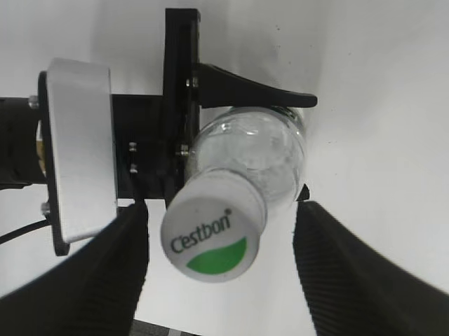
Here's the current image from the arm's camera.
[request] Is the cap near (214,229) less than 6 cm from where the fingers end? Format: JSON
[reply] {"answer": true}
